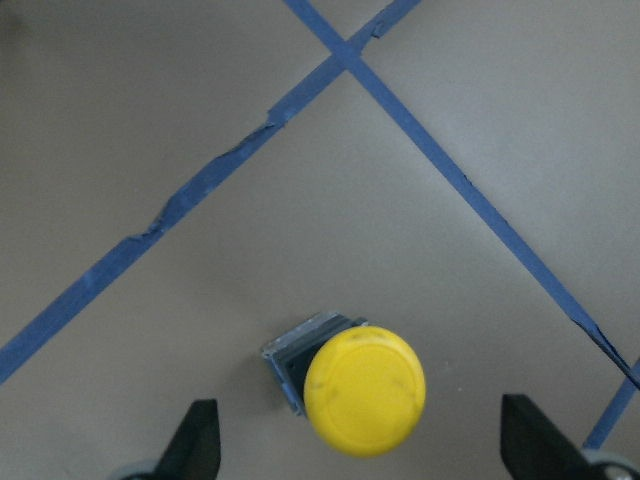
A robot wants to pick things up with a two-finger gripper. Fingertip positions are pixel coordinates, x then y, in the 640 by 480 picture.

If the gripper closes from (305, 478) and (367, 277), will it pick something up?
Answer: Yes

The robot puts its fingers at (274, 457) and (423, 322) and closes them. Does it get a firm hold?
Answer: Yes

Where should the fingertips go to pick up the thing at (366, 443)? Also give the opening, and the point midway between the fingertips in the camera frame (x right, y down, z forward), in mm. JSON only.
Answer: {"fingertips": [[304, 454], [388, 306]], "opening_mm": 68, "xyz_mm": [11, 57, 192]}

